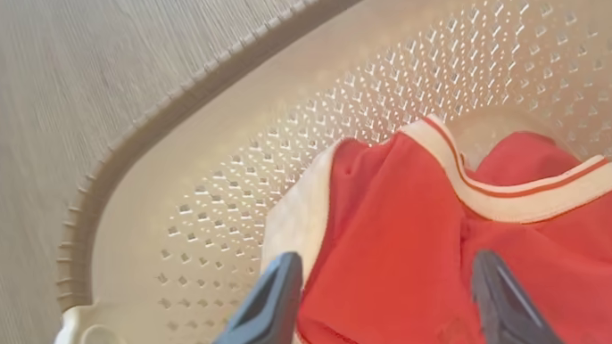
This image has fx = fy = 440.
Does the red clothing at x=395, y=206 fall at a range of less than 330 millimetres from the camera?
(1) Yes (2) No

1

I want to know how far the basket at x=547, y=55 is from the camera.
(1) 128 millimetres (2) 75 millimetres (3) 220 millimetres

3

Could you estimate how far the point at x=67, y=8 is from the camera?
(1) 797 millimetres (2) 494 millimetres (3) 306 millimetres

2

